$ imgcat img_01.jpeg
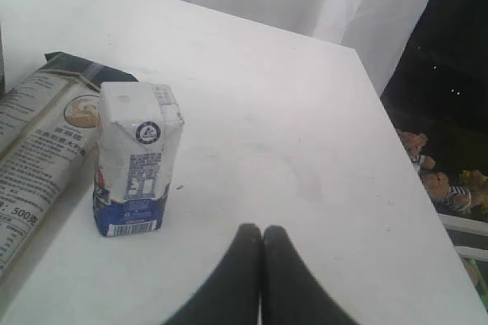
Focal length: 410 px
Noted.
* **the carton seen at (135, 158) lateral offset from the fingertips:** left 0.075 m
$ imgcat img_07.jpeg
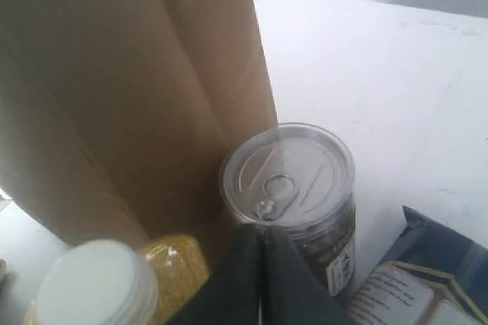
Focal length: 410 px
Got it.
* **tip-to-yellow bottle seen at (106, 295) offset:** left 0.055 m, down 0.029 m and forward 0.018 m
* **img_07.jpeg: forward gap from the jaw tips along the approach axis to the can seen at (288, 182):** 0.099 m
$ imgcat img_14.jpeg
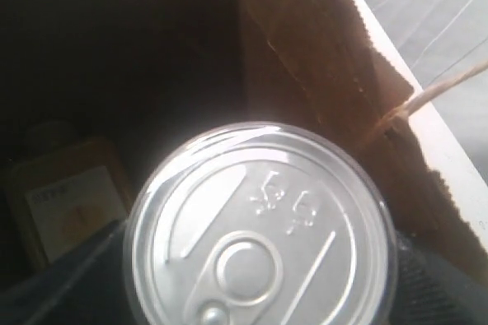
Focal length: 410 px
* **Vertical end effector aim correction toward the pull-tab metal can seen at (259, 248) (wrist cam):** up
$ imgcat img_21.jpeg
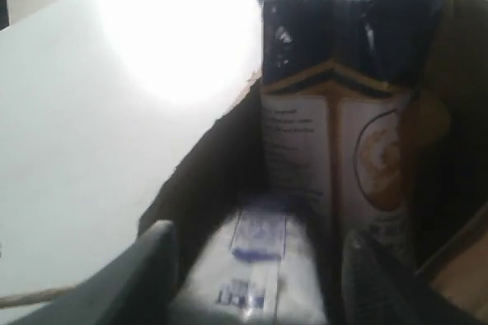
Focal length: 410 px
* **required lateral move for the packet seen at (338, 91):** right
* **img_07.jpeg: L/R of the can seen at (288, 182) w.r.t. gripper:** right
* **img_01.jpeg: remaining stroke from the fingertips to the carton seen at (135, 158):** 0.129 m
